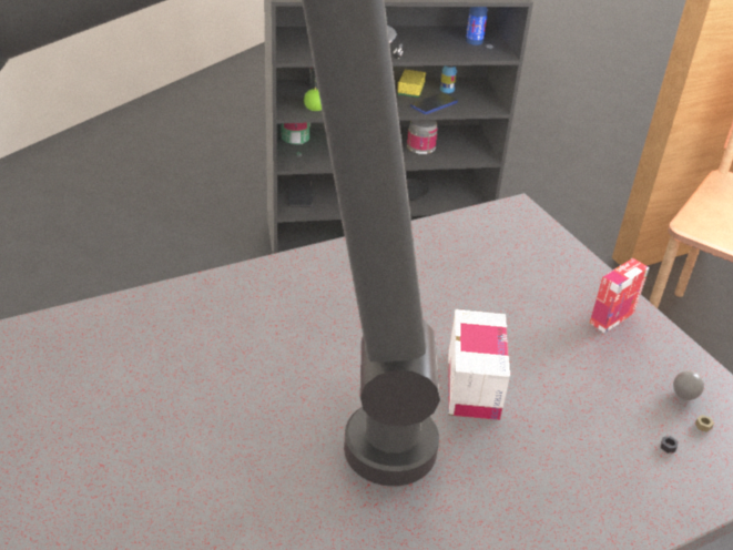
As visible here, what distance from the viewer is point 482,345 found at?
43.70 inches

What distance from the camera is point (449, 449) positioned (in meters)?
1.072

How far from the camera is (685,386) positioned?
114.2 centimetres

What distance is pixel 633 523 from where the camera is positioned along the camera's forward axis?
99.7 cm

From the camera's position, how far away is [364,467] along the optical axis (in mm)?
1012

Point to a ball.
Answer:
(689, 385)

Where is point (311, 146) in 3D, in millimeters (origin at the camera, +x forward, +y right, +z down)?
(2724, -173, -399)

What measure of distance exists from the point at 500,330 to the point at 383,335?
27.7 cm

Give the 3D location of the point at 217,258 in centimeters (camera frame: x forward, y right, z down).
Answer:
(281.9, -47.9, -5.2)

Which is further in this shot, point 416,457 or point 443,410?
point 443,410

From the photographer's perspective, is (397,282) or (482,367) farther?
(482,367)

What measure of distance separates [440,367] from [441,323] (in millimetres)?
94

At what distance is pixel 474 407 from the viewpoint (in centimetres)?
110.5

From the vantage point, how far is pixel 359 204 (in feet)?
2.658

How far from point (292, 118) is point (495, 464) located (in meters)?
1.643

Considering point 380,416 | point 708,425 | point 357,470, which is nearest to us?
point 380,416

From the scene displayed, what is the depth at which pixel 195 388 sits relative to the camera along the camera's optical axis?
113.2 centimetres

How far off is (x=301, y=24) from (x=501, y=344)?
174.4 cm

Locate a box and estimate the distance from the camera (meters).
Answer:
(478,365), 1.080 meters
